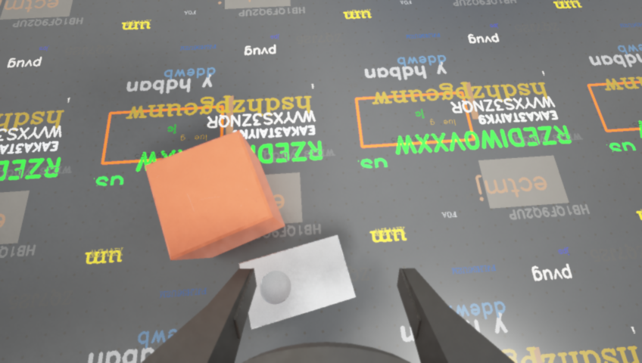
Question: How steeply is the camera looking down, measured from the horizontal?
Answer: 75°

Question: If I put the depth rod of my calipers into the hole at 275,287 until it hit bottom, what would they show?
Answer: 0.004 meters

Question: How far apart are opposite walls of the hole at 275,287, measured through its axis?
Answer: 0.020 meters

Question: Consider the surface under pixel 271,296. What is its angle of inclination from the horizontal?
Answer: 1°

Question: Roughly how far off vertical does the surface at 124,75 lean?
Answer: 90°

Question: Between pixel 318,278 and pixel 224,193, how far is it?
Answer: 0.080 meters

